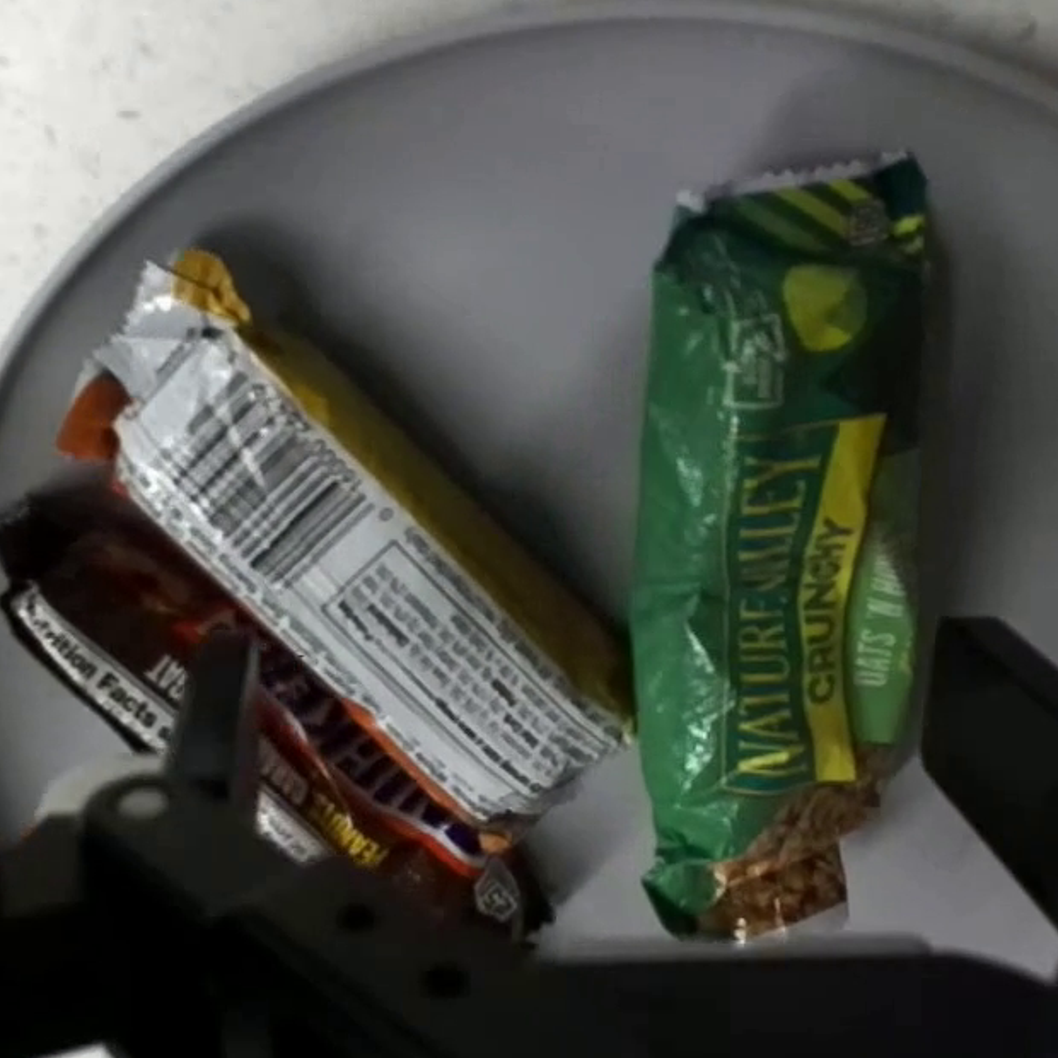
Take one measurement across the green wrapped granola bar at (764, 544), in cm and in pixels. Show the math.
Real span ≈ 4.1 cm
Edge pixels: (635, 541), (913, 549)
Apparent span = √((913 - 635)² + (549 - 541)²) = 278 px
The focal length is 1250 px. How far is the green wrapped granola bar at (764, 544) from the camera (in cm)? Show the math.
Depth = focal length · real span / apparent span = 1250 · 4.1 / 278 = 18.4 cm
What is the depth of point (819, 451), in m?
0.18
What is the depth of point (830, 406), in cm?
17.8
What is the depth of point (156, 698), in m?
0.22
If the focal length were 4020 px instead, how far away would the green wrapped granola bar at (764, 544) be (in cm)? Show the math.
Depth = focal length · real span / apparent span = 4020 · 4.1 / 278 = 59.3 cm
